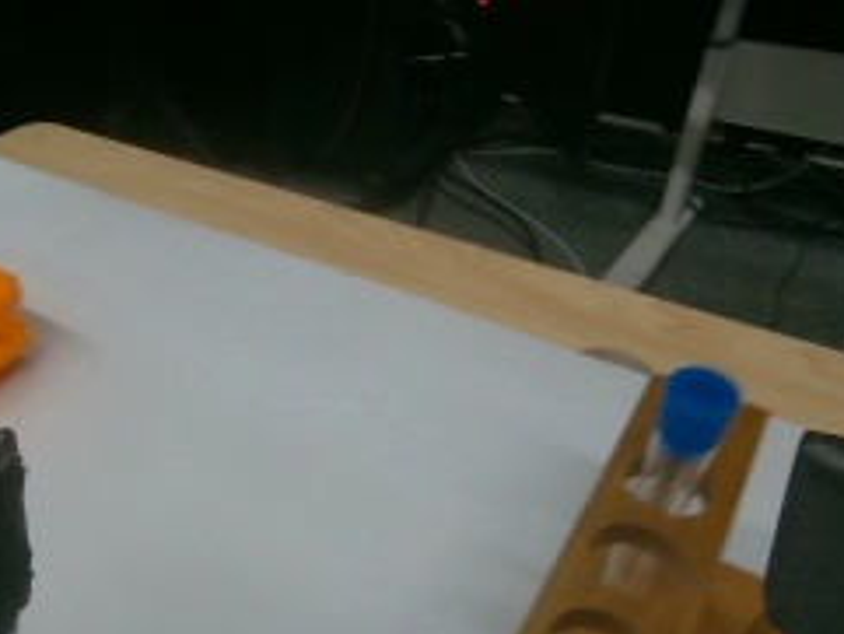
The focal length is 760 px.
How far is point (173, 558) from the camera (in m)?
0.300
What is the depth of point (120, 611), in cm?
28.3
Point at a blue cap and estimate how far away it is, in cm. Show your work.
Pixel: (702, 394)
Opposite edges: (685, 457), (710, 369)
Span in pixels = √((710 - 685)² + (457 - 369)²) = 91 px
Actual span ≈ 2.1 cm
Depth = focal length · actual span / span in pixels = 760 · 2.1 / 91 = 17.5 cm
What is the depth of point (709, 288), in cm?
148.6
